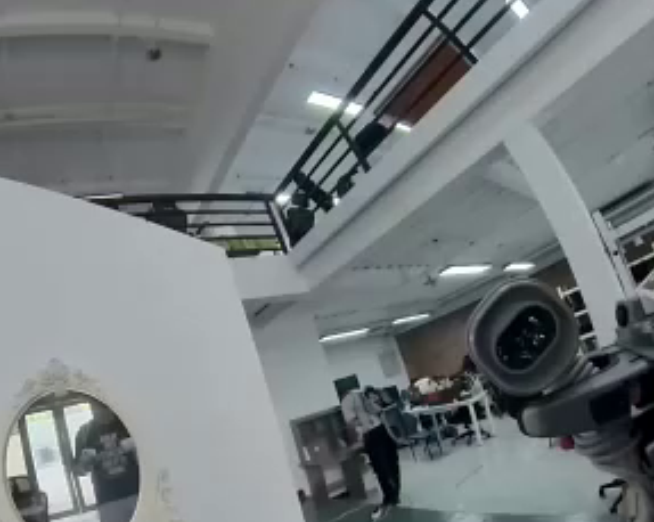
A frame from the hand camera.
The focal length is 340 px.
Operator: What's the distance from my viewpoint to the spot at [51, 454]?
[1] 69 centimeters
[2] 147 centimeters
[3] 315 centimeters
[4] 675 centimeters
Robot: [1] 69 centimeters
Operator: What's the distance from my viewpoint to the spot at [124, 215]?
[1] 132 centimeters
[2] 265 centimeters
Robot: [1] 132 centimeters
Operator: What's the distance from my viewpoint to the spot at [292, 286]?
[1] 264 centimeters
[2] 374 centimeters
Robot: [2] 374 centimeters
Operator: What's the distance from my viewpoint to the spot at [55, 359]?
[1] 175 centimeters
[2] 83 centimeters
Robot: [2] 83 centimeters
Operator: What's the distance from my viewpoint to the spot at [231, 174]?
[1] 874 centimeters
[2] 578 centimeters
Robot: [2] 578 centimeters
